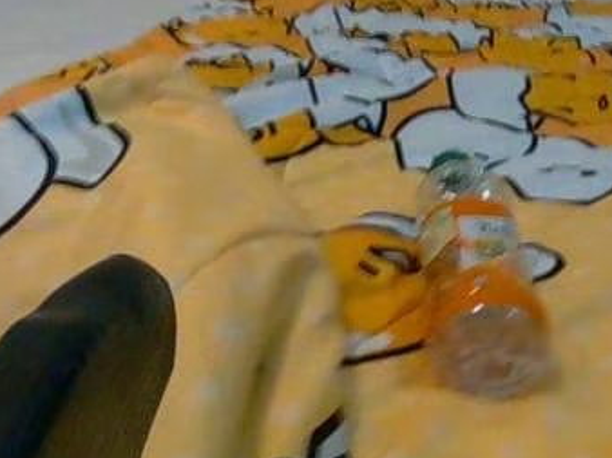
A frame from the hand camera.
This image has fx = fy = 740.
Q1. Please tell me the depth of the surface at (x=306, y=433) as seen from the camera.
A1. 26.6 centimeters.

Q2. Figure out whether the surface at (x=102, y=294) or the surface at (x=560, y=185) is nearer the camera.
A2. The surface at (x=102, y=294).

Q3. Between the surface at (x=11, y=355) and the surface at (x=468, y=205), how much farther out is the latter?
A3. 30.2 centimeters.

